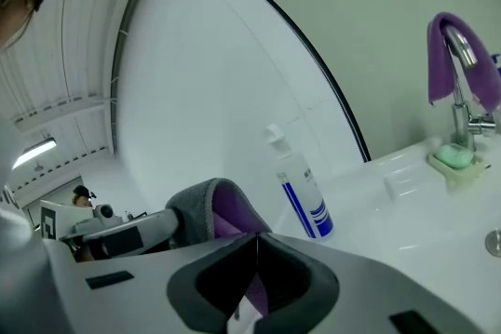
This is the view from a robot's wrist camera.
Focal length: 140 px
For this image, determine the depth of the spray bottle. Use inches. Reply in plain English.
9.0 inches.

Width of the spray bottle please. Use inches. Reply in plain English.
Just about 2.2 inches.

